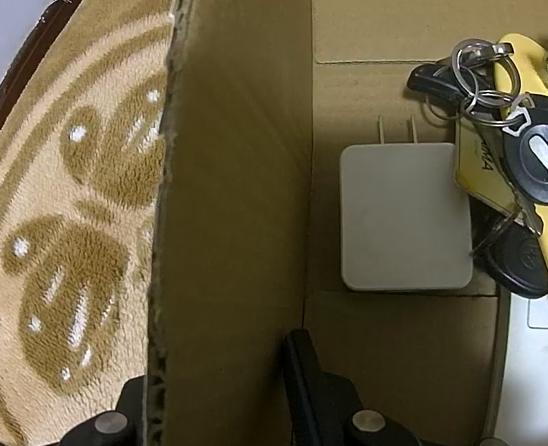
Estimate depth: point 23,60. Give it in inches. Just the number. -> 33.6
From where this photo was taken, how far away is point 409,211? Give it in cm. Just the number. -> 13.5
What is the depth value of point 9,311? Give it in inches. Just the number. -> 8.2
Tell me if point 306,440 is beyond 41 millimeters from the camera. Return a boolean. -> true
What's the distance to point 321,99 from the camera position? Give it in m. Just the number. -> 0.174
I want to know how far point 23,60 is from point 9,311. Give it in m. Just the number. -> 0.918
